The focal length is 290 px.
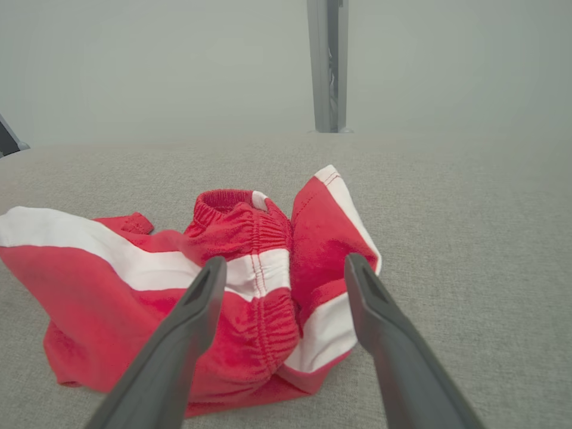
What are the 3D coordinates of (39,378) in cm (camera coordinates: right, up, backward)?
(-16.4, -10.8, -17.9)

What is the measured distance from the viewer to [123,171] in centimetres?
37.2

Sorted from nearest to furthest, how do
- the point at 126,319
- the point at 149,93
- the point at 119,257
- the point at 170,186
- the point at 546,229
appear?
the point at 126,319
the point at 119,257
the point at 546,229
the point at 170,186
the point at 149,93

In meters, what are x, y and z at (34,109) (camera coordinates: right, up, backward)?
(-0.728, 0.305, -0.842)

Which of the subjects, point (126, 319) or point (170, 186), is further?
point (170, 186)

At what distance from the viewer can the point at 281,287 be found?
12.4 centimetres

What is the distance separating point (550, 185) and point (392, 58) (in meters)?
0.417

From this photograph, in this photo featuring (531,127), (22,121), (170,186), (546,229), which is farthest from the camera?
(22,121)

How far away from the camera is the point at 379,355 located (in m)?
0.073

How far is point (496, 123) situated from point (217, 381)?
0.709m

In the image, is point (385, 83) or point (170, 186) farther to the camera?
point (385, 83)

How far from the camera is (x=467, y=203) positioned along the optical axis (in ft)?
0.830

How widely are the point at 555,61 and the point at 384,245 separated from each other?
0.565 meters

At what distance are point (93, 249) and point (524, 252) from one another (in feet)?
0.927

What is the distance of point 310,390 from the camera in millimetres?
146

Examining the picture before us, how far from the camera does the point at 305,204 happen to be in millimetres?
189

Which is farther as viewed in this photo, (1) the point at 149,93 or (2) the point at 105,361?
(1) the point at 149,93

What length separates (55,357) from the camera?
155 millimetres

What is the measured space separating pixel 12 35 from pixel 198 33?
49.9 centimetres

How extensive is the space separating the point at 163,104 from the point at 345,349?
0.766 meters

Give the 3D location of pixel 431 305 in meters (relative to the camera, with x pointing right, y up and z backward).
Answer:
(0.092, -0.057, -0.182)

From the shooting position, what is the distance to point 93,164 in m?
0.407

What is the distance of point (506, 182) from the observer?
27.3 centimetres
